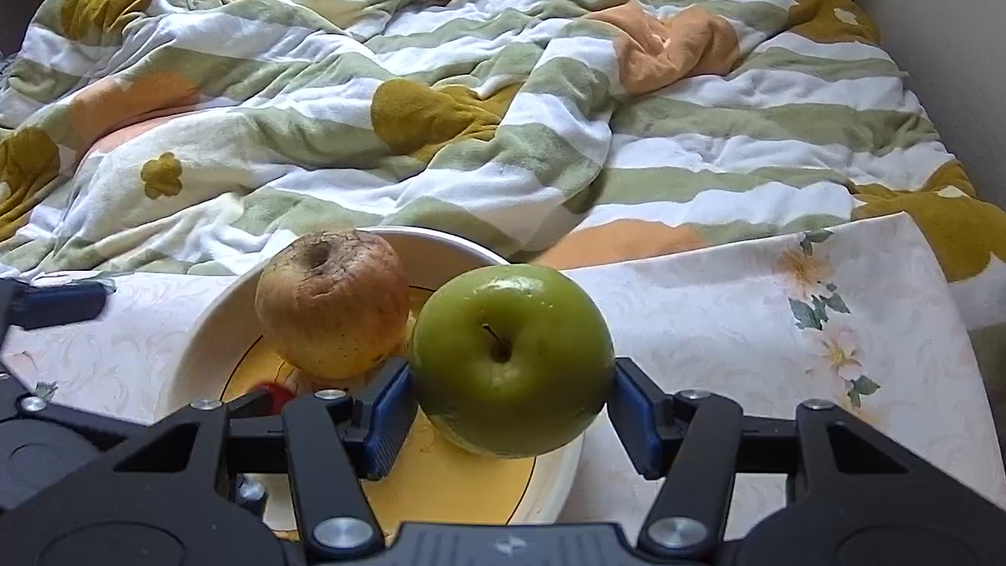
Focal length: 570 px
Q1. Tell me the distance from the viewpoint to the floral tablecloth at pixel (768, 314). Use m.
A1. About 0.277m.

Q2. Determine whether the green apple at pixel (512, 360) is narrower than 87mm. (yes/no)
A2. Yes.

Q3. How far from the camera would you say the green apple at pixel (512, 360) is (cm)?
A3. About 11.4cm.

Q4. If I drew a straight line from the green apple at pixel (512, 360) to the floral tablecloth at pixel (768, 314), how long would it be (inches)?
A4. About 8.4in.

